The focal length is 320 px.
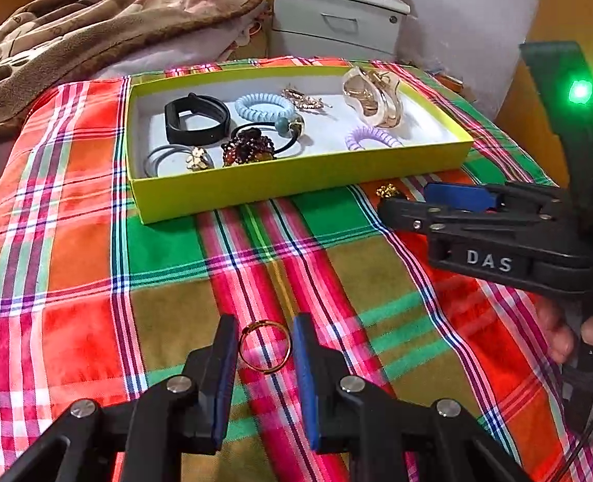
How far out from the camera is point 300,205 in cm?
20.8

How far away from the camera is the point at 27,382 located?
0.10m

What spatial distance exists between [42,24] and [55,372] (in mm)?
1234

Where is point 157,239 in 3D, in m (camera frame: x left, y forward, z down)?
(0.080, 0.173, -0.001)

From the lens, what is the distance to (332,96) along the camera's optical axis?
1.048 ft

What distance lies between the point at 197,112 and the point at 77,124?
115mm

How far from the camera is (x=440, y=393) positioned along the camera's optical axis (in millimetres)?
138

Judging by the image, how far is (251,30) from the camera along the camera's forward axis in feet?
2.63

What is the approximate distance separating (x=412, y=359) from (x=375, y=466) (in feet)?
0.36

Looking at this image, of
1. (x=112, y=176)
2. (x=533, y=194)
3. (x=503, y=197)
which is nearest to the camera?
(x=533, y=194)

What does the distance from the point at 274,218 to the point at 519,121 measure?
1400 millimetres

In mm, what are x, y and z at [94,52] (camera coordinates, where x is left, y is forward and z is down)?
(328, 386, -319)

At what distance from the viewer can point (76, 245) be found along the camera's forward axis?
0.16 meters

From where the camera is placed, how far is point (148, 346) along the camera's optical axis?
132 mm

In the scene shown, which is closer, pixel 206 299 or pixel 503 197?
pixel 206 299

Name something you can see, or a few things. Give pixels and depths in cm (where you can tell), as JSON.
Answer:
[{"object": "plaid cloth", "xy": [175, 278], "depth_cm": 15.7}, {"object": "black band", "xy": [196, 120]}, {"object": "thin gold ring", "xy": [265, 347]}, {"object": "brown blanket", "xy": [9, 55]}, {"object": "tray", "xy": [295, 182], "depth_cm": 20.0}, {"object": "grey bedside cabinet", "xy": [336, 21], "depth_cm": 76.4}]

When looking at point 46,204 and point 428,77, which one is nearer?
point 46,204

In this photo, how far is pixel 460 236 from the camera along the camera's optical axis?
0.12 metres
